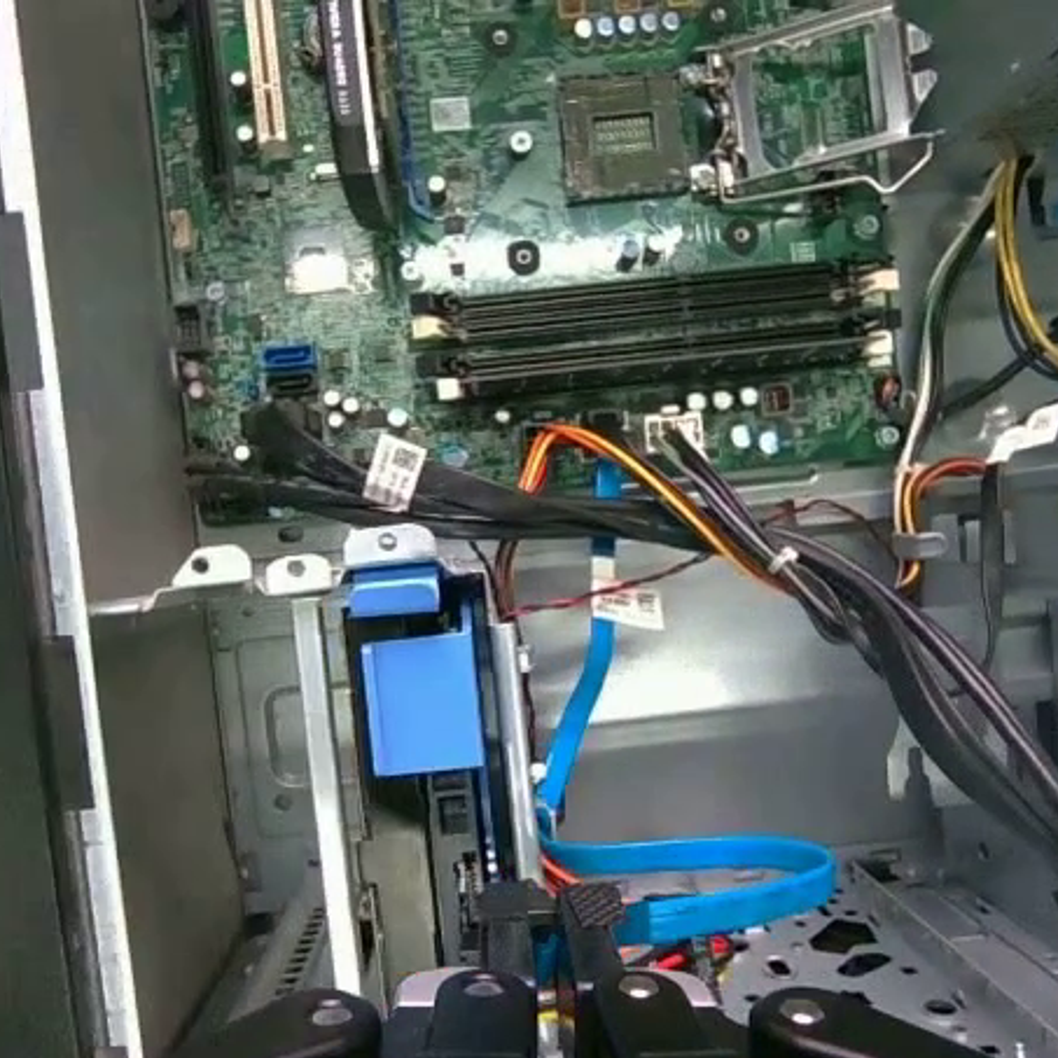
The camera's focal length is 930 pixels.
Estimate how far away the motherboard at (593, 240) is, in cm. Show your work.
True size ≈ 24.5 cm
Edge pixels: (166, 240), (886, 240)
Apparent size = 886 - 166 = 720 px
Distance = focal length * true size / apparent size = 930 * 24.5 / 720 = 31.6 cm
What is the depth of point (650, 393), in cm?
31.0
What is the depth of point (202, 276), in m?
0.314
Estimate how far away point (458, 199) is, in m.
0.315
